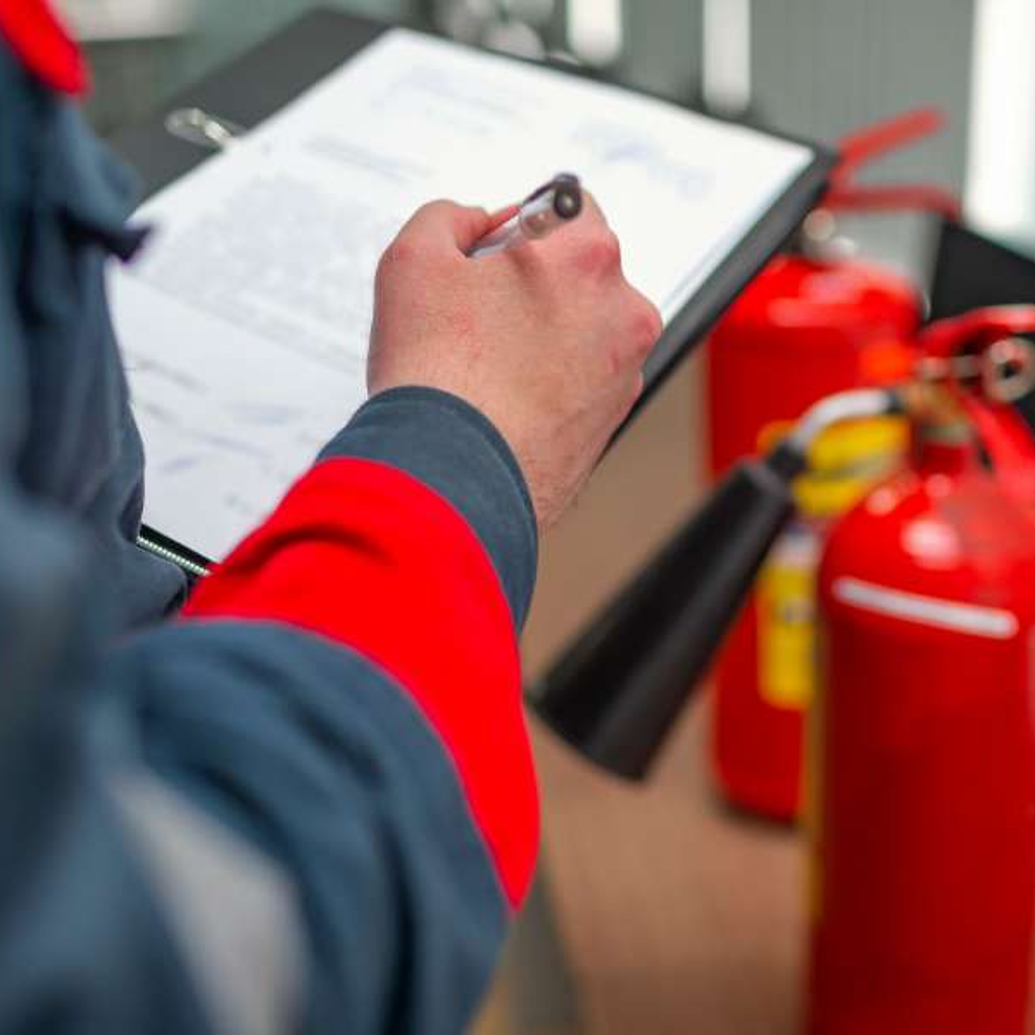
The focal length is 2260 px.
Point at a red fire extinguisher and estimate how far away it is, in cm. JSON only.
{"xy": [744, 420], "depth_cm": 147.2}
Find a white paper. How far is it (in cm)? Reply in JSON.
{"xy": [323, 237], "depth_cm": 97.0}
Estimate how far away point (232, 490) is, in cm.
92.4
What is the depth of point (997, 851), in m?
1.20
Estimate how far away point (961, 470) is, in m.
1.22
